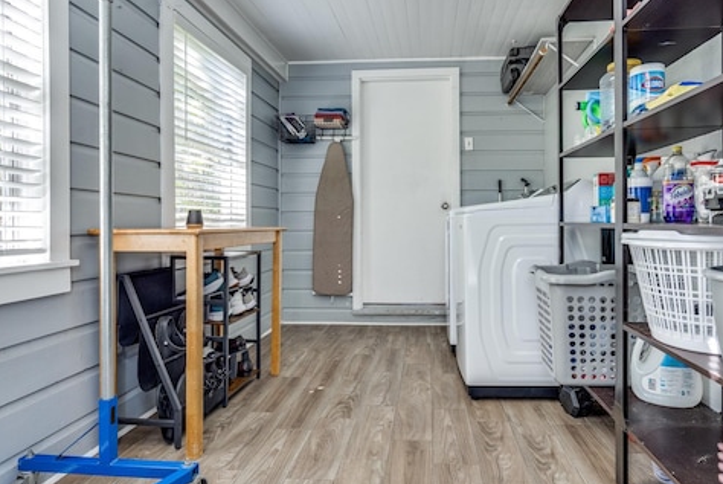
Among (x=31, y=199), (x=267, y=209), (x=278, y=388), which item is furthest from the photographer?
(x=267, y=209)

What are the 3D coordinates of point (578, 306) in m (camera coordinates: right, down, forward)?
(0.83, 0.24, 1.57)

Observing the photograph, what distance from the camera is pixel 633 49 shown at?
1.45m

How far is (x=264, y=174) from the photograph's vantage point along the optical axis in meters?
3.34

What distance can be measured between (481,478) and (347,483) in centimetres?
44

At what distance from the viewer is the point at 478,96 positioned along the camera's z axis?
3.34 meters

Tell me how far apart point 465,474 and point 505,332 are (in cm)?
69

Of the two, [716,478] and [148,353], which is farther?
[148,353]

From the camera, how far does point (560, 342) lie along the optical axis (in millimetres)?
1599

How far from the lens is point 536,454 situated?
1522 millimetres

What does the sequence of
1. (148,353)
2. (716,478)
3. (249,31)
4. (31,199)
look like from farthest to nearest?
(249,31) > (148,353) > (31,199) > (716,478)

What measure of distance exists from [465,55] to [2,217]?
3.04 meters

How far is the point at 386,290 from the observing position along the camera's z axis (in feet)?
11.6

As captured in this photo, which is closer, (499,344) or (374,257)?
(499,344)

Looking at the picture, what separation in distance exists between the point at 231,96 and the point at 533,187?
235 centimetres

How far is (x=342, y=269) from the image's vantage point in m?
3.49

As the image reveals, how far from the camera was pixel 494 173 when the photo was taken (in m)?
3.35

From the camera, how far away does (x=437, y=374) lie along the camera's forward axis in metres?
2.37

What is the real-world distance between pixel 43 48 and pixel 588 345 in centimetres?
217

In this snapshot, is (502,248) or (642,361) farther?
(502,248)

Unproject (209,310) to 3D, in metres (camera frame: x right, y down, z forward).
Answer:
(-0.70, 0.31, 2.08)

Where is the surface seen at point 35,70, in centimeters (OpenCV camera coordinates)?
(-104, -56, 146)

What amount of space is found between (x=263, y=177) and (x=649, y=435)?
9.30 feet
